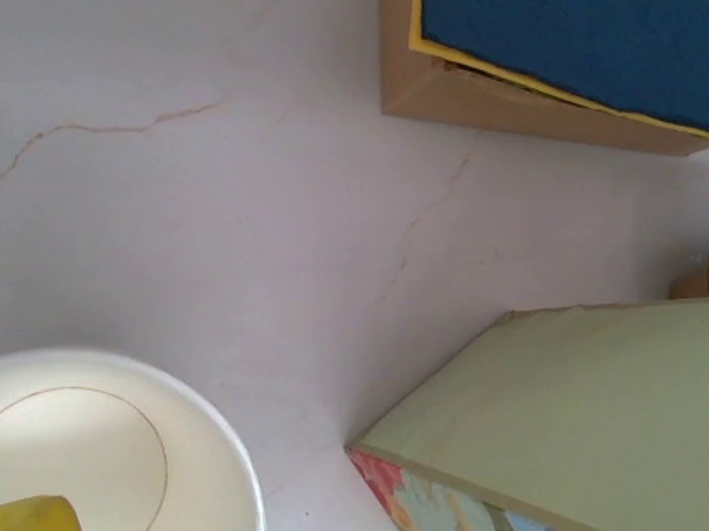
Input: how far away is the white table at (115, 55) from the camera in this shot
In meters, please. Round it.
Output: Approx. 0.27 meters.
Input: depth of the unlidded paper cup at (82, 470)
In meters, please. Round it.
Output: Approx. 0.22 meters.
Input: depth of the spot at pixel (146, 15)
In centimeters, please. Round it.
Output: Approx. 28 centimeters.
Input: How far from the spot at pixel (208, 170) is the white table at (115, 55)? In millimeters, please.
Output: Approx. 57 millimeters.
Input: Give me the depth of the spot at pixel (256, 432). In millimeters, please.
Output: Approx. 273 millimeters.
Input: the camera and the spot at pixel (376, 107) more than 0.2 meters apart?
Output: Yes.
